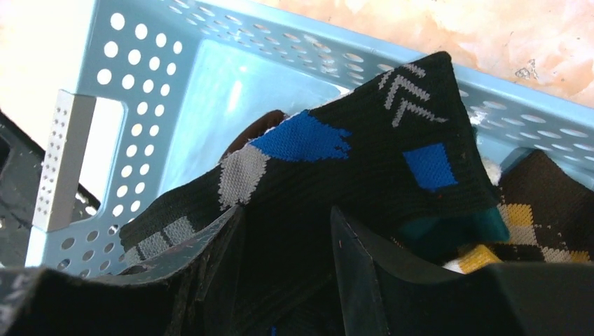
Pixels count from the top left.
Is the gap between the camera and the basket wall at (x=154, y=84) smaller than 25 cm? Yes.
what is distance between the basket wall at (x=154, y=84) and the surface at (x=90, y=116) ~4.5 cm
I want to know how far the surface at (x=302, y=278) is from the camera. 13.7 cm from the camera.
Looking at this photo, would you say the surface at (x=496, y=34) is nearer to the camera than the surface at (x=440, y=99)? No.
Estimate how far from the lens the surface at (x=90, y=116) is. Depth: 16.4 cm.
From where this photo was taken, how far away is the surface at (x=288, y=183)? Close to 13.0 cm.
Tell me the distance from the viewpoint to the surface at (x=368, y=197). That's 13.3 cm.
